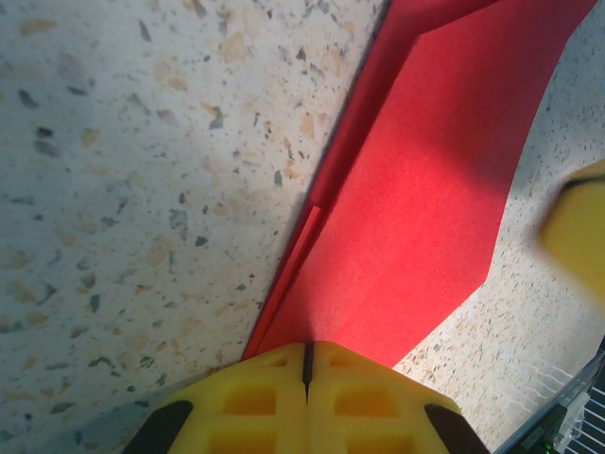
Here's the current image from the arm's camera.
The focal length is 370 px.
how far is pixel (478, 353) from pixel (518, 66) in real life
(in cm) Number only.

13.4

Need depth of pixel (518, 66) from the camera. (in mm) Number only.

115

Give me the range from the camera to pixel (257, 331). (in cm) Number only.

8.1

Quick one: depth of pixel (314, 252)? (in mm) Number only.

83

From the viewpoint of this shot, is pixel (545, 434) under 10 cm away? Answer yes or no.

No.

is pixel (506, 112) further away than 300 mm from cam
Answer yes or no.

No.

